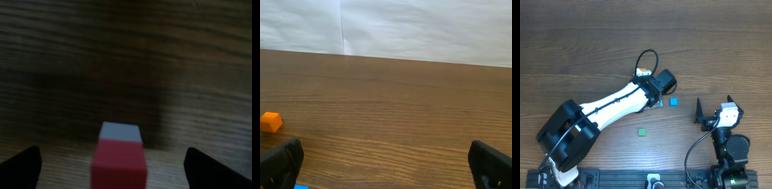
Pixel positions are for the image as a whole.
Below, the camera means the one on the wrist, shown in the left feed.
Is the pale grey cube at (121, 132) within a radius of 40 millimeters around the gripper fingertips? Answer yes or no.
Yes

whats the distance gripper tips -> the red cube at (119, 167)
The fingertips are 2.6 centimeters from the red cube at (119, 167).

